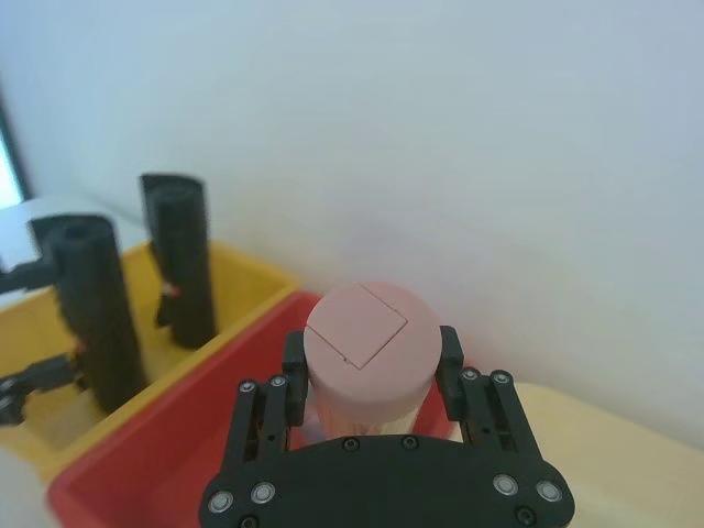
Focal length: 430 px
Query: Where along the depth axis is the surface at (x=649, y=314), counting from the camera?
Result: Roughly 0.297 meters.
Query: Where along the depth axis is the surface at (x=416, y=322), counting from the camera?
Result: Roughly 0.160 meters.
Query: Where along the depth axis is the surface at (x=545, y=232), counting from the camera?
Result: Roughly 0.318 meters.
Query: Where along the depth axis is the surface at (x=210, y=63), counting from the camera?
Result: Roughly 0.442 meters.
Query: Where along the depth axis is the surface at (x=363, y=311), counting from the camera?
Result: Roughly 0.164 meters.
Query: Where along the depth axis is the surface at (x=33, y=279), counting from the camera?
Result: Roughly 0.258 meters.
